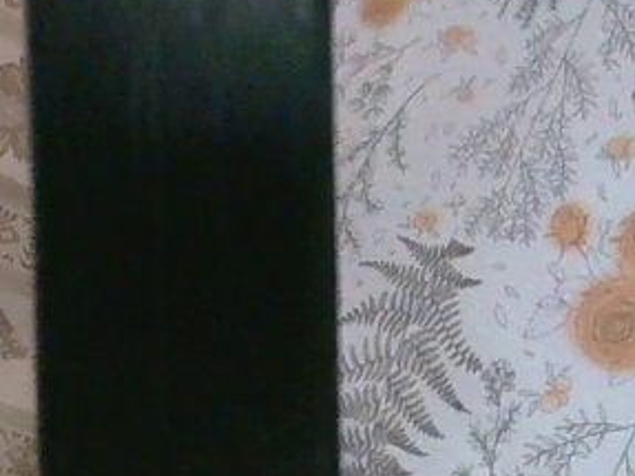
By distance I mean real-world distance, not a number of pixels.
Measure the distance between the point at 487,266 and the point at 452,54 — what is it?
139 millimetres

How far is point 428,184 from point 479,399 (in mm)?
127

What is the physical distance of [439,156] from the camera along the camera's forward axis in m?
0.51

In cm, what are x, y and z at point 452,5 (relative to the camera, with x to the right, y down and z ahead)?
(8.1, -14.2, 54.0)

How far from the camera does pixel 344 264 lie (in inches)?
20.51

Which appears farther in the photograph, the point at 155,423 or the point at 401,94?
the point at 401,94

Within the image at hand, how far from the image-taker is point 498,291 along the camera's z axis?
1.500 ft

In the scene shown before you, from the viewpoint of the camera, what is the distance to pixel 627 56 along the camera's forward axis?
0.46m

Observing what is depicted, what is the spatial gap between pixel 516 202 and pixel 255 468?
0.43 meters

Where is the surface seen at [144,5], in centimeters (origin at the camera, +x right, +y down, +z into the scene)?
(-1.0, -1.3, 4.7)

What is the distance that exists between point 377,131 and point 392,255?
0.09 m

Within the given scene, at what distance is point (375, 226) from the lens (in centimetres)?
51.7

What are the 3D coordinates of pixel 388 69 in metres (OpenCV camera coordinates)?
(0.043, -0.106, 0.554)

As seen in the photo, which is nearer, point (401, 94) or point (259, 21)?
point (259, 21)

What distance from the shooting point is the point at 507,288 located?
0.46 meters

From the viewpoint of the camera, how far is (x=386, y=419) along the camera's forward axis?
1.538ft

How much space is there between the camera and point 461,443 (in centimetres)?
44.1

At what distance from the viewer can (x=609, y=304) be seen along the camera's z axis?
1.390ft

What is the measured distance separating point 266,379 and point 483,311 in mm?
420

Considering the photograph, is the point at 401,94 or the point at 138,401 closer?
the point at 138,401
